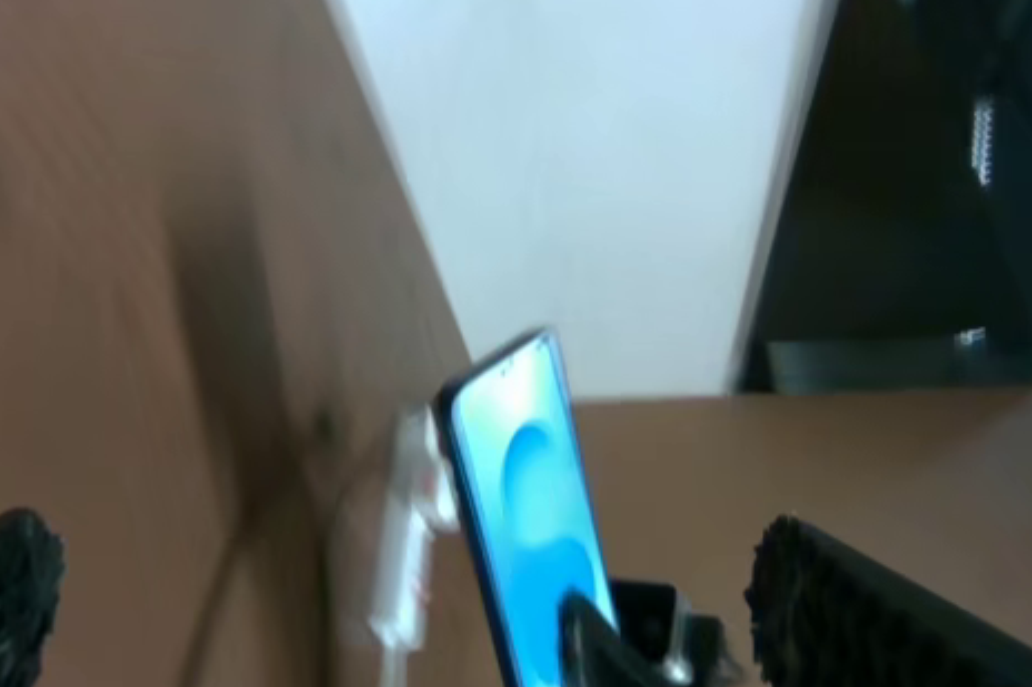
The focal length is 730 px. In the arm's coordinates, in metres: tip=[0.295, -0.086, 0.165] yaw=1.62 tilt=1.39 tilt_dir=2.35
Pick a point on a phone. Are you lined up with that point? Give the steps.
Phone: pixel (503, 407)
Where the gripper would land if lowered straight down: left of the picture
Offset right in the picture ~ 0.160 m
Offset up in the picture ~ 0.036 m
Picture right, in the arm's axes = (cos(yaw), sin(yaw)) = (cos(1.62), sin(1.62)) = (-0.049, 0.999)
Picture up, in the arm's axes = (-sin(yaw), cos(yaw)) = (-0.999, -0.049)
Move = offset right * picture right + offset up * picture up = 0.160 * (-0.049, 0.999) + 0.036 * (-0.999, -0.049) = (-0.044, 0.158) m
New position = tip + move = (0.295, -0.086) + (-0.044, 0.158) = (0.251, 0.072) m
Length of the move = sqrt((-0.044)**2 + 0.158**2) = 0.164 m
Lined up (within 0.02 m)? 0.164 >= 0.02, so no
